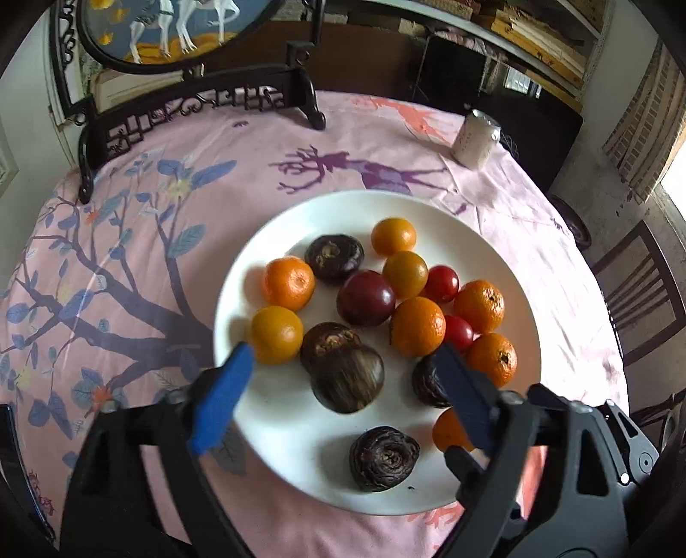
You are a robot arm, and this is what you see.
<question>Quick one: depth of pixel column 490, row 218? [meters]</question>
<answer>0.295</answer>
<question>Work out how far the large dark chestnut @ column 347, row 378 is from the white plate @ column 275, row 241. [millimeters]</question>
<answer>114</answer>
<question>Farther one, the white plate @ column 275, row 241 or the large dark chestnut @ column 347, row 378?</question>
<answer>white plate</answer>
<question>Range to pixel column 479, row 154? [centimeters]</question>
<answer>34.9</answer>
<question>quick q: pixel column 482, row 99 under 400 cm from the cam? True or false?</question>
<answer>true</answer>
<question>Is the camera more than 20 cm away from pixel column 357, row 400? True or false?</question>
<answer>false</answer>
